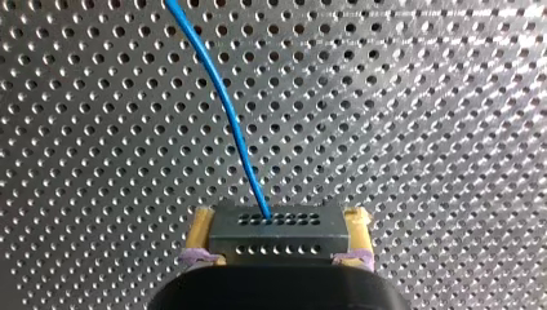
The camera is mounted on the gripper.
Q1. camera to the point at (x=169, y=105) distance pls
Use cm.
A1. Around 32.9 cm

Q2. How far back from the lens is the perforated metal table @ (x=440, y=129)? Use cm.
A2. Around 33.9 cm

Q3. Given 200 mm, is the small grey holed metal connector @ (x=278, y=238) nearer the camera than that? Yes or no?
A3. Yes

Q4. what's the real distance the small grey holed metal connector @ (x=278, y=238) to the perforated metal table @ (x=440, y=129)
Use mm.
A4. Around 272 mm

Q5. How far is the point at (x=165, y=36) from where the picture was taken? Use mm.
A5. Around 306 mm

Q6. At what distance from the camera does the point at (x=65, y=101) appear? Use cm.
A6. Around 32.7 cm

